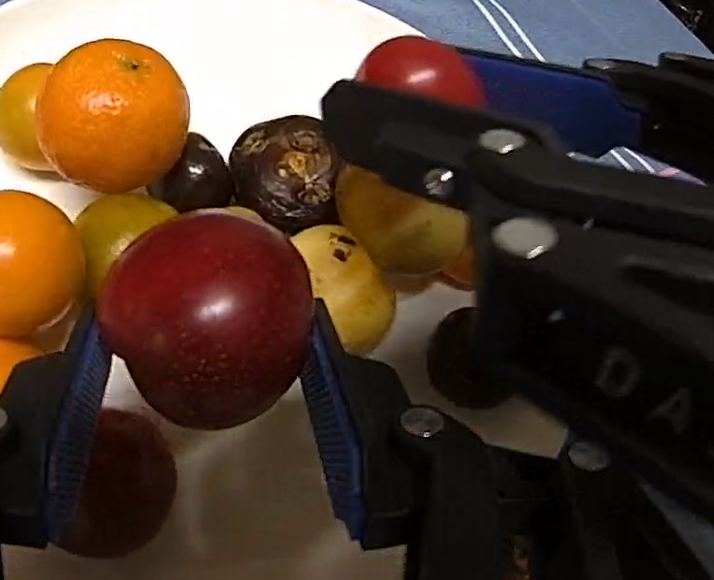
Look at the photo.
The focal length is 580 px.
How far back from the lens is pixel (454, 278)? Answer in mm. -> Roughly 198 millimeters.
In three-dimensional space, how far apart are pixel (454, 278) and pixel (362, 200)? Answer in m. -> Roughly 0.053 meters.
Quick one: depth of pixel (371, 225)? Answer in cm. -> Roughly 16.1 centimeters.
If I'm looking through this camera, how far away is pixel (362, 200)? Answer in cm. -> Roughly 16.1 centimeters.
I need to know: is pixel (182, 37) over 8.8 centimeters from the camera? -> Yes.
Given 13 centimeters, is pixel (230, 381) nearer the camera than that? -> Yes.
